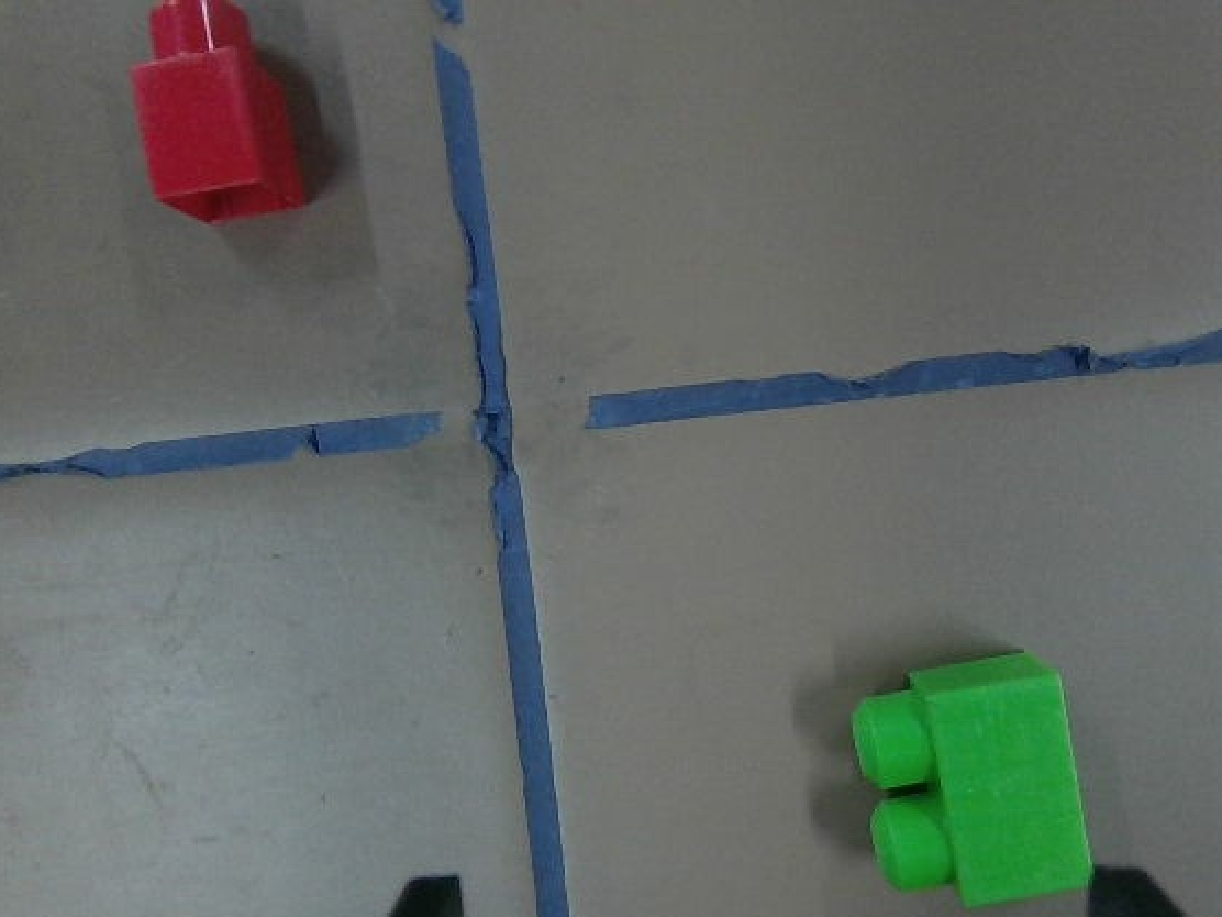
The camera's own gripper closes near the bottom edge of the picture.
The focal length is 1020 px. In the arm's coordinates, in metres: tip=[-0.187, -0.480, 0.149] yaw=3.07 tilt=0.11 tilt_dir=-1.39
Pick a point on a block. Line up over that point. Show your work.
Block: at (970, 759)
Spot straight below the gripper: (748, 708)
Offset right in the picture: about 0.061 m
Offset up in the picture: about -0.009 m
Picture right, in the arm's axes = (cos(yaw), sin(yaw)) = (cos(3.07), sin(3.07)) = (-0.997, 0.072)
Picture up, in the arm's axes = (-sin(yaw), cos(yaw)) = (-0.072, -0.997)
Move = offset right * picture right + offset up * picture up = 0.061 * (-0.997, 0.072) + (-0.009) * (-0.072, -0.997) = (-0.060, 0.013) m
Target = tip + move = (-0.187, -0.480) + (-0.060, 0.013) = (-0.247, -0.467) m
Distance to move = sqrt((-0.060)^2 + 0.013^2) = 0.061 m
Already lined up (within 0.02 m)? 0.061 >= 0.02, so no
